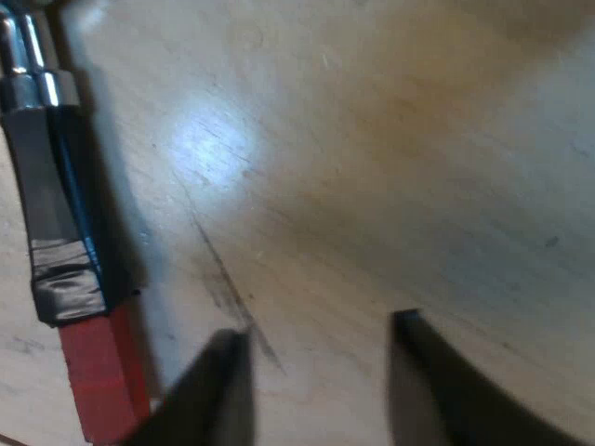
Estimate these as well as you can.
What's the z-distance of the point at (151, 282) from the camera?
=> 8.5 inches
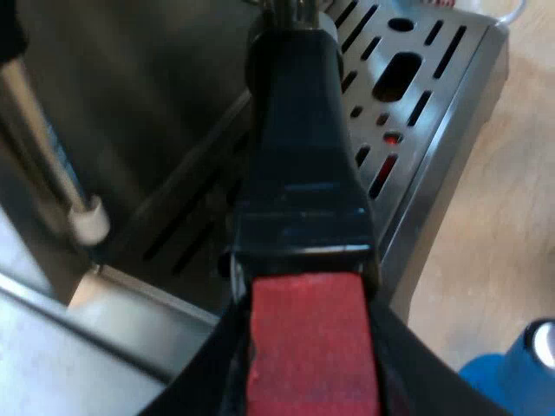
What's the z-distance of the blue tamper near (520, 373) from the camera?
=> 7.9 inches
